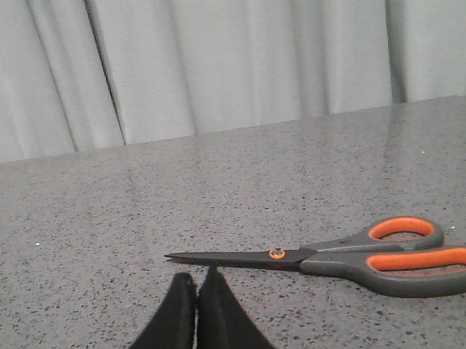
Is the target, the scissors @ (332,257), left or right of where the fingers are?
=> I'm going with right.
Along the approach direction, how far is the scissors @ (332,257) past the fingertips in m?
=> The scissors @ (332,257): 0.128m.
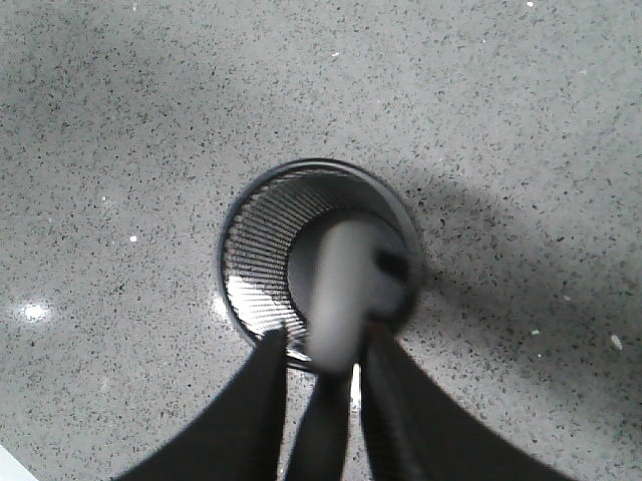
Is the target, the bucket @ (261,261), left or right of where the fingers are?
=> I'm going with left.
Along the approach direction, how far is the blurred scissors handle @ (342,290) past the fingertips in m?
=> The blurred scissors handle @ (342,290): 0.007m.
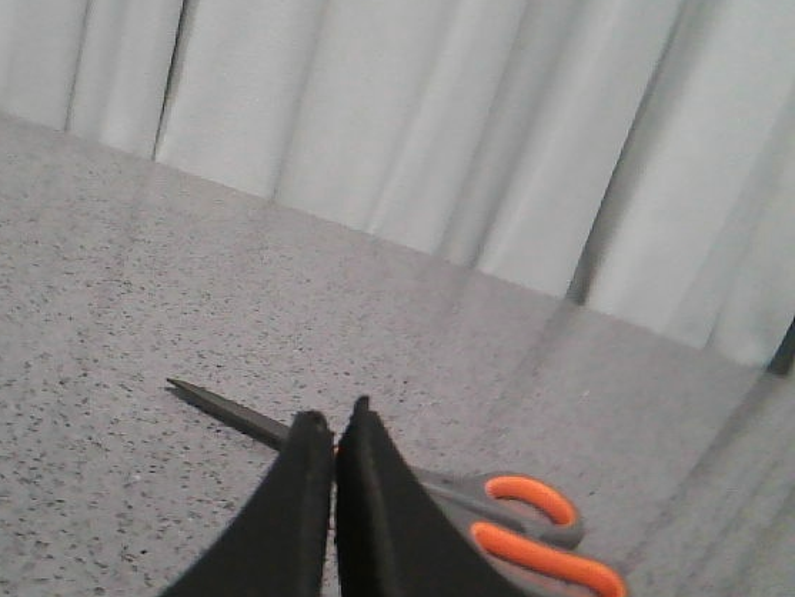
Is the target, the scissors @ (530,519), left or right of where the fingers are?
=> I'm going with right.
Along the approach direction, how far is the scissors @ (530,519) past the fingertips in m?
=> The scissors @ (530,519): 0.135m.
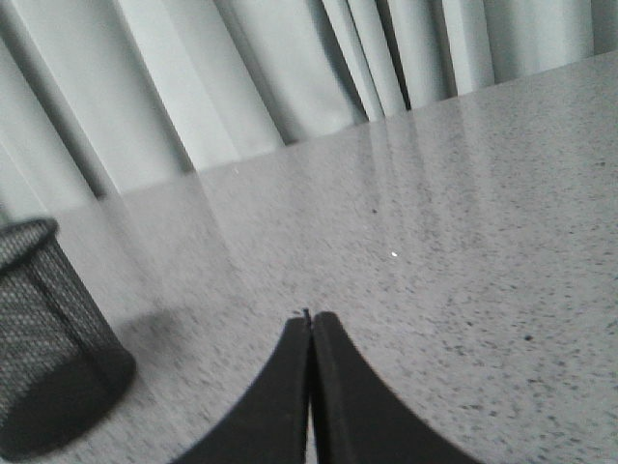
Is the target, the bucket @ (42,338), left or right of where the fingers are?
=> I'm going with left.
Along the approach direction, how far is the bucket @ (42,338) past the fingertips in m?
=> The bucket @ (42,338): 0.102m.
